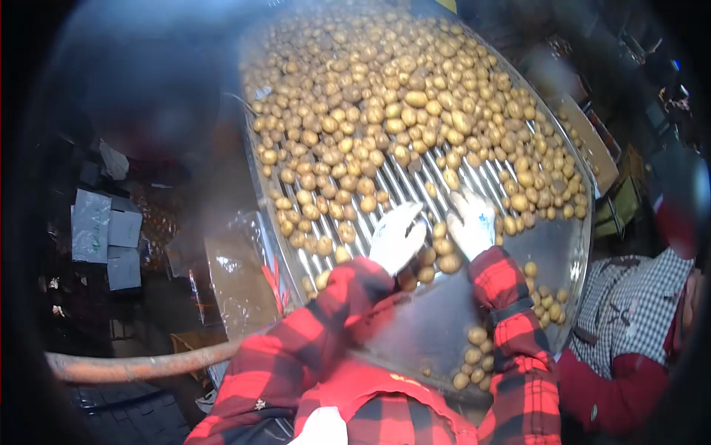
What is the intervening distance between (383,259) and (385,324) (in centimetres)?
24.3

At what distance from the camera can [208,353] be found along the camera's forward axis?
0.217 m

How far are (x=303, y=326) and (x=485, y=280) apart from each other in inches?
12.11

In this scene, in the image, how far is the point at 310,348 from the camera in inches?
11.32

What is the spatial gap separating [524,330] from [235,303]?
0.774 meters

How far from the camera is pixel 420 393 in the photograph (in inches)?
7.93

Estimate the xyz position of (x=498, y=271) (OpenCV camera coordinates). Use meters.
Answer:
(0.230, 0.090, 0.331)

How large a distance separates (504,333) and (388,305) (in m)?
0.315

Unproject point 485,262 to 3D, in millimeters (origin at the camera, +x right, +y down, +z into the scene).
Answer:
(216, 79, 356)

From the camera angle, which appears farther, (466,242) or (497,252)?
(466,242)

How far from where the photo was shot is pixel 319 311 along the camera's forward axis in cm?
33.0

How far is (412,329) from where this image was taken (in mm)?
524

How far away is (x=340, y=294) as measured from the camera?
13.26 inches

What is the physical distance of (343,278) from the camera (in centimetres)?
34.5

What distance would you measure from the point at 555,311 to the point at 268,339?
688mm

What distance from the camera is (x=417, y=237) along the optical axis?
0.396 meters

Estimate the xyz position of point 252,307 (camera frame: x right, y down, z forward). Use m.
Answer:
(-0.377, 0.304, 0.669)

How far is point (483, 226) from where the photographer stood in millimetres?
398

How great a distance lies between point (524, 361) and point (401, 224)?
317 mm
